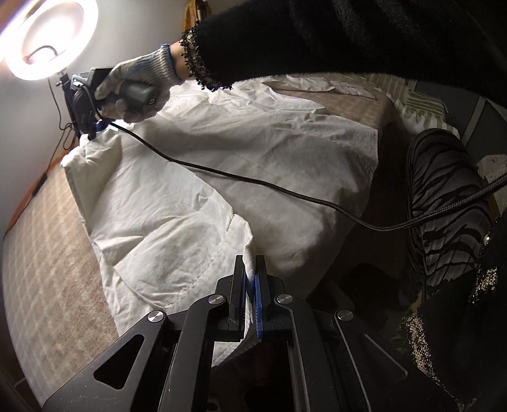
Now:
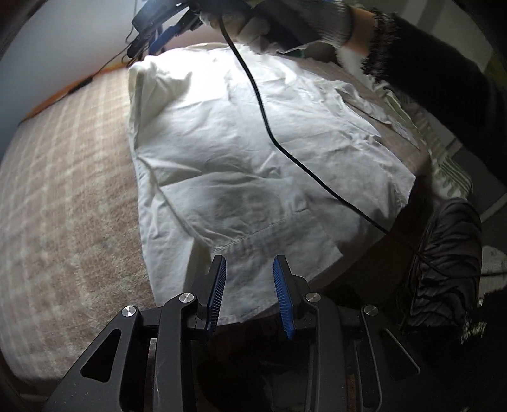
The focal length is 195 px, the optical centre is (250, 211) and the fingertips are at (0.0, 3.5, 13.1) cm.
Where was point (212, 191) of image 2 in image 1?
[148, 254]
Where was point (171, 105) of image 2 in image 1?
[110, 178]
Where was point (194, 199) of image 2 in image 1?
[136, 270]
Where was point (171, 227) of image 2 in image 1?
[130, 299]
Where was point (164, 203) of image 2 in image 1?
[120, 279]
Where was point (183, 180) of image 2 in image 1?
[129, 252]
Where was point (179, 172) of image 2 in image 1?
[123, 246]
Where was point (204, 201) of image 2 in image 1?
[144, 268]
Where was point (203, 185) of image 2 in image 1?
[142, 251]
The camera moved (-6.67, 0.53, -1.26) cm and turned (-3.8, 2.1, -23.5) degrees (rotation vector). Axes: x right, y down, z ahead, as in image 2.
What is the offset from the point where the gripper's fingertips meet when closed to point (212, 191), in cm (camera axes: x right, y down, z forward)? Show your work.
In image 1: (148, 254)
Lens distortion: too large to triangulate
Estimated depth ≈ 16.7 cm
Right of the camera = (x − centre x) × depth ÷ focal length = (212 − 250) × 16.7 ÷ 195 = -3.3 cm
Down from the camera = (y − centre y) × depth ÷ focal length = (191 − 211) × 16.7 ÷ 195 = -1.7 cm
From the fingertips = (right, down, depth) − fingertips = (-3.3, -1.7, 16.7) − (0.0, 3.5, 13.1) = (-3.3, -5.2, 3.6) cm
If I closed now, would that point be between the fingertips? no
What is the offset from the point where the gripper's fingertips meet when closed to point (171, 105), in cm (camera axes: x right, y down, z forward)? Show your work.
In image 1: (110, 178)
Lens distortion: too large to triangulate
Estimated depth ≈ 22.3 cm
Right of the camera ≈ -10.9 cm
Down from the camera ≈ -14.5 cm
From the fingertips = (right, down, depth) − fingertips = (-10.9, -14.5, 22.3) − (0.0, 3.5, 13.1) = (-10.9, -18.0, 9.2) cm
If I closed now, would that point be between the fingertips? no
